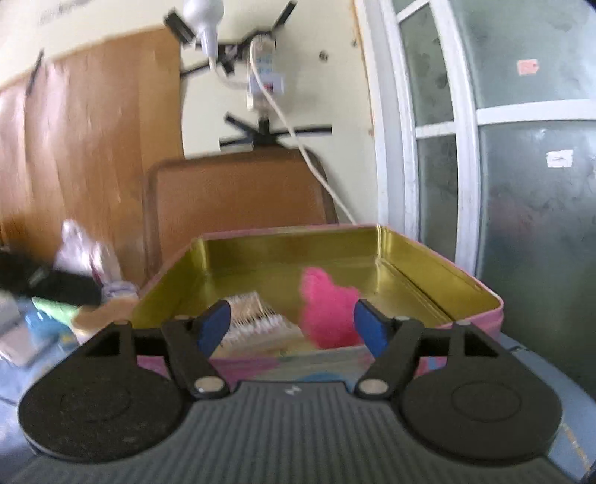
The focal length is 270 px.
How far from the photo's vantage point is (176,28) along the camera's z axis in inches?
17.19

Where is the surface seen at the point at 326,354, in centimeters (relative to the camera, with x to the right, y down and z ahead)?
(1.9, 6.5, 14.4)

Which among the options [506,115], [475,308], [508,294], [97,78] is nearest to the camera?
[475,308]

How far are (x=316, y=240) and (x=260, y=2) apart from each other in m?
0.563

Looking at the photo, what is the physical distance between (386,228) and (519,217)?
0.215m

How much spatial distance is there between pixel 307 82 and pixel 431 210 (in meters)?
0.381

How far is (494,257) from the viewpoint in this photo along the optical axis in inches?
12.99

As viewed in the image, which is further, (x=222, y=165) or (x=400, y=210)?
(x=400, y=210)

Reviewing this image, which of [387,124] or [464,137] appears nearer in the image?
[464,137]

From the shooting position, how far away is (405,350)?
0.230ft

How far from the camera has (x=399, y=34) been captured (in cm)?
45.7

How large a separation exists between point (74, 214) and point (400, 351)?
2.163ft

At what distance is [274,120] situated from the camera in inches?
21.00

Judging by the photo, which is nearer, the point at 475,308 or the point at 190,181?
the point at 475,308

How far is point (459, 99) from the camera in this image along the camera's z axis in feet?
1.050

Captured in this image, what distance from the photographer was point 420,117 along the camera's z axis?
0.492m

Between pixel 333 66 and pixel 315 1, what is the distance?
199mm

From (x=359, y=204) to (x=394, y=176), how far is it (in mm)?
103

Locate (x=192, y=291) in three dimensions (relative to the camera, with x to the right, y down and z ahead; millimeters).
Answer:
(-141, 76, 372)

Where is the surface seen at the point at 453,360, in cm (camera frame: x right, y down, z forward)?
(4.4, 3.3, 6.0)

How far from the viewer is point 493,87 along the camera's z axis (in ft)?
0.862

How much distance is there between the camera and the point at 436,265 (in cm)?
27.5

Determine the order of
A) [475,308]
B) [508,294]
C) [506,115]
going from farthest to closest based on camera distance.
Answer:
[508,294] → [506,115] → [475,308]
